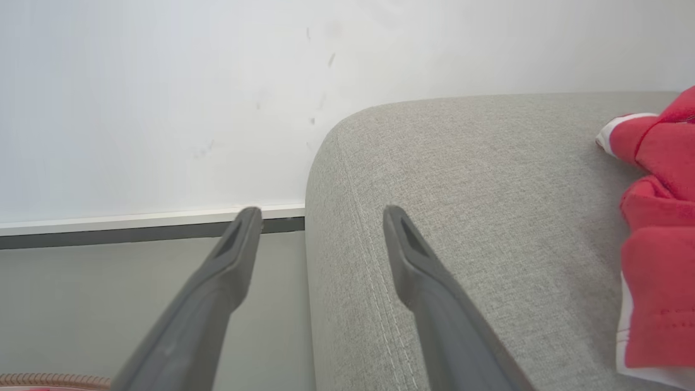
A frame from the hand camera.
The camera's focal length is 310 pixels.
Tell me how far it is between the spot at (449, 106) and the dark baseboard at (86, 234). Give it in millimetres. Roughly is fine. Spell it out.
Seven hundred thirteen millimetres

Tell me how far it is between the spot at (185, 184) and the spot at (276, 311). Give it in millimetres. Roughly is fine. Spell it out.
Two hundred eighty-eight millimetres

Tell me how far it is between the spot at (494, 187) and the spot at (36, 74). Give it in millimetres. Roughly is fine. Spell it out.
Six hundred twenty-six millimetres

Tell me how far it is between the spot at (651, 321) and the spot at (240, 2). Give it in millimetres. Roughly is fine. Spell it out.
Five hundred one millimetres

Does the spot at (494, 187) lie beyond 400 millimetres of the camera?
No

How much more distant from the viewpoint is the spot at (276, 311) than the spot at (651, 321)? Give it in millimetres. Roughly is fine. Spell it out.
Four hundred four millimetres

